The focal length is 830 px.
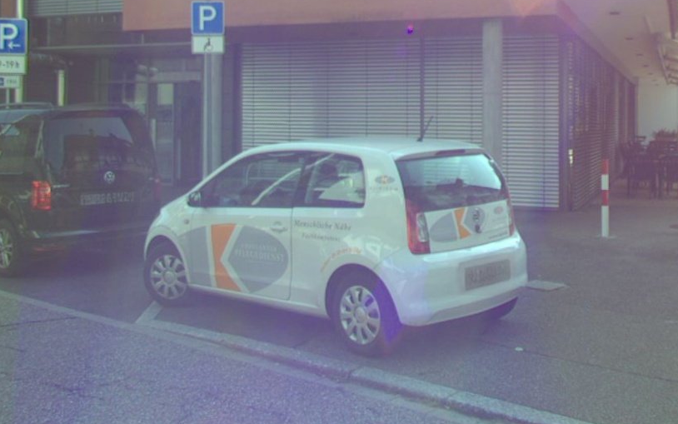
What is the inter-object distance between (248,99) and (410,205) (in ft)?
35.9

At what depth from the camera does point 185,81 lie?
1846cm

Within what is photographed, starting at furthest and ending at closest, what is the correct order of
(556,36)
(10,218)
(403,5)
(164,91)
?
1. (164,91)
2. (556,36)
3. (403,5)
4. (10,218)

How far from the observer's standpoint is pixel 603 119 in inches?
733

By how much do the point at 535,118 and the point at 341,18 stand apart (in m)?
3.90

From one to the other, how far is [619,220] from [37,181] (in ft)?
28.8

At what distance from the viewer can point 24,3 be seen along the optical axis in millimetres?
17679

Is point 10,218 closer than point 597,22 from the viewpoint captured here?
Yes

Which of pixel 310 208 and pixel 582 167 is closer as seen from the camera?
pixel 310 208

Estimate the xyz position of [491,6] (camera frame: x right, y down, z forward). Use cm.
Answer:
(218, -284, 1153)

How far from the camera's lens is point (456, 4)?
11.7 metres

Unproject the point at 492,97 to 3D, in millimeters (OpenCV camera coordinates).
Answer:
(2248, -1608, 11922)

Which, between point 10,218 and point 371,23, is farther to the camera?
point 371,23

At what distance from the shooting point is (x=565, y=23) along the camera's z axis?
12.3m

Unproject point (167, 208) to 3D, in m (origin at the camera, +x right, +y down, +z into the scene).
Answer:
(-1.50, -0.04, 7.45)

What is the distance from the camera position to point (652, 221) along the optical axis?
12982 mm

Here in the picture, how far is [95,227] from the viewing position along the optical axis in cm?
918

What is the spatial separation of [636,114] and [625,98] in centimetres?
513

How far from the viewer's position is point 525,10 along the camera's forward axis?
1139cm

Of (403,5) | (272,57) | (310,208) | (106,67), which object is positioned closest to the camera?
(310,208)

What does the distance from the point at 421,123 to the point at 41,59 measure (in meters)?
8.52

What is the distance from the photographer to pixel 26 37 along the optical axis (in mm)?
14219

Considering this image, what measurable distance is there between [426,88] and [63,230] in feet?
25.0
